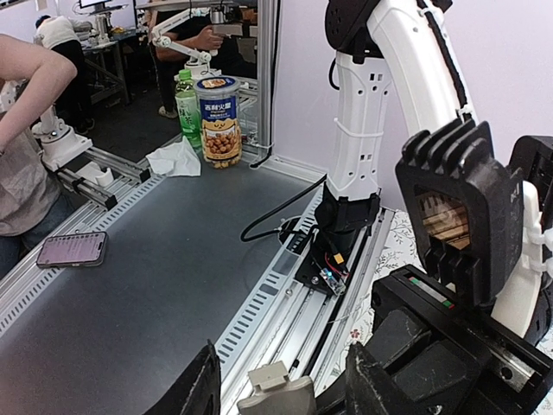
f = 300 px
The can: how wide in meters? 0.082 metres
